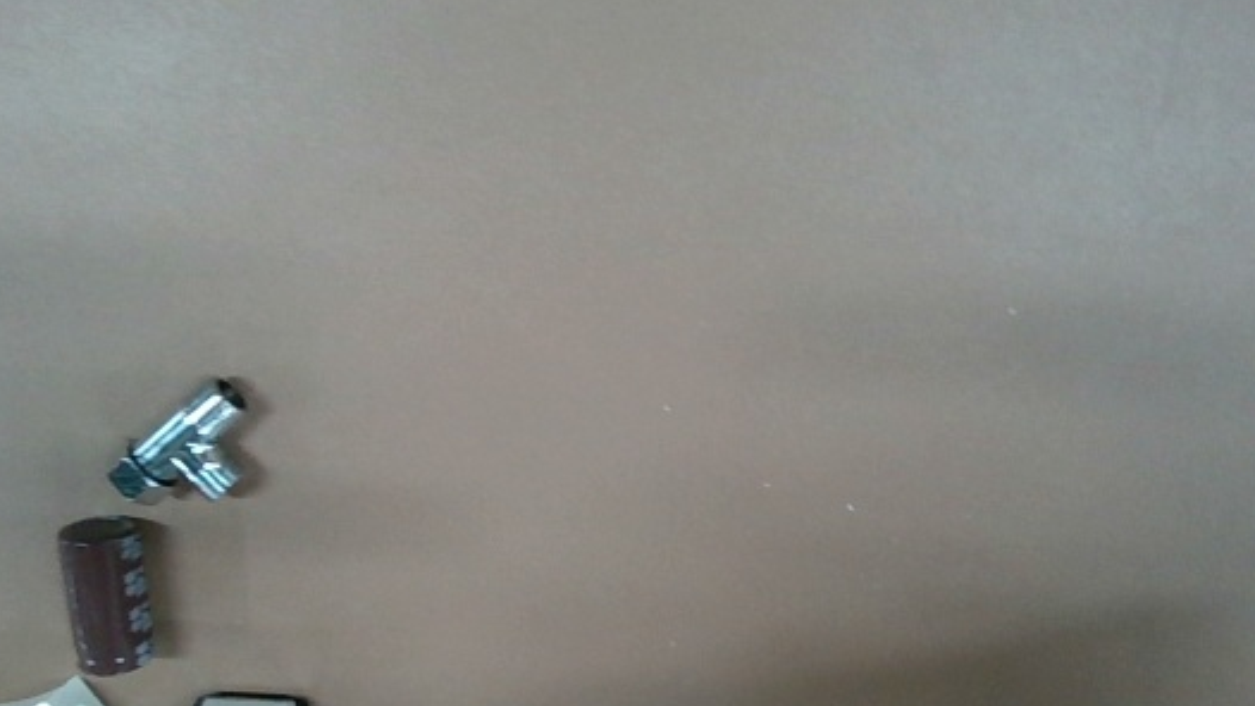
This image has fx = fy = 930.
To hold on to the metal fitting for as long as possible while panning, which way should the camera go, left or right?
left
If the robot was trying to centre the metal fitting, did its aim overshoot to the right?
yes
